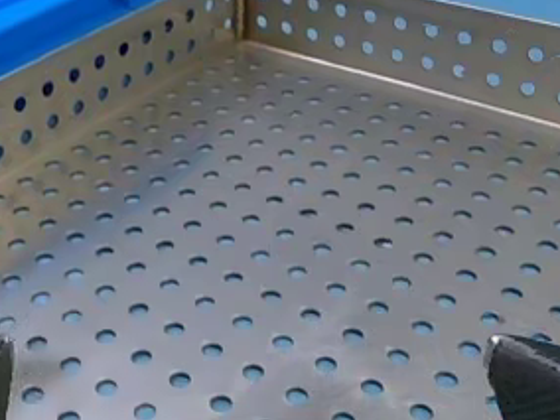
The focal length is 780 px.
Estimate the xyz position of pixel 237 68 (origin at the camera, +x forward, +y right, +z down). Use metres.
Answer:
(0.396, -0.022, -0.070)

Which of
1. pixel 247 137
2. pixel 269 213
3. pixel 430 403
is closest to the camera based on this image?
pixel 430 403

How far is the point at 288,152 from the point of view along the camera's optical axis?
1.080ft

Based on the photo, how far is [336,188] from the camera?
30.5 centimetres

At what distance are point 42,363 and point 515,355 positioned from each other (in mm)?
162

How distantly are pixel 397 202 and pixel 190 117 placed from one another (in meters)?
0.106

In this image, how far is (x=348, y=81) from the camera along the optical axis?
0.382m

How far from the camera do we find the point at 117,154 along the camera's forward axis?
32.6 cm

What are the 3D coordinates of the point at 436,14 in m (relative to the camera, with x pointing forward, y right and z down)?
(0.355, 0.065, -0.083)

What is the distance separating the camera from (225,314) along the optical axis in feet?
0.804

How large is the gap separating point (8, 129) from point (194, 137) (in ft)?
0.259

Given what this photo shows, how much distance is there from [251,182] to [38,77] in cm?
9.7

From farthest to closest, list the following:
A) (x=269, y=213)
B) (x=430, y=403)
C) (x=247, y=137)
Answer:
(x=247, y=137) > (x=269, y=213) > (x=430, y=403)

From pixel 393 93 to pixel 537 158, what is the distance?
7.5 cm

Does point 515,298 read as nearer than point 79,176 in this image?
Yes

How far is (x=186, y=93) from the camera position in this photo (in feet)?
1.218

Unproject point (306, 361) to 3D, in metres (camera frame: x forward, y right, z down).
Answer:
(0.229, 0.007, 0.045)

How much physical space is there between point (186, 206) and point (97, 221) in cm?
3.4

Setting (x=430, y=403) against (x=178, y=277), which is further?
(x=178, y=277)

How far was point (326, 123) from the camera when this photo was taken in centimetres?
35.1

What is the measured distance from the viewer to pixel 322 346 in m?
0.235

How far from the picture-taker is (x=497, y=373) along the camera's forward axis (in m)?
0.104
